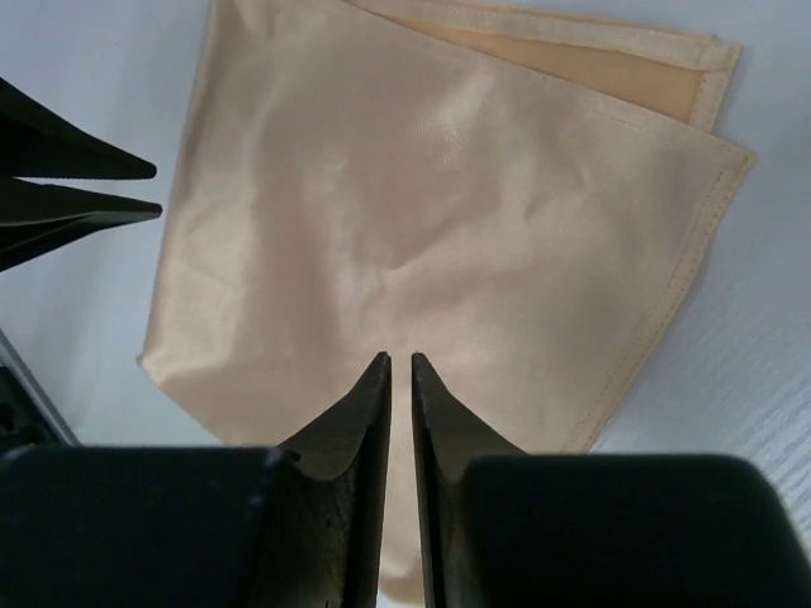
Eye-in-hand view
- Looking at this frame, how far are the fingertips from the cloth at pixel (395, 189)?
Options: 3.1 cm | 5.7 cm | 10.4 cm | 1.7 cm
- 10.4 cm
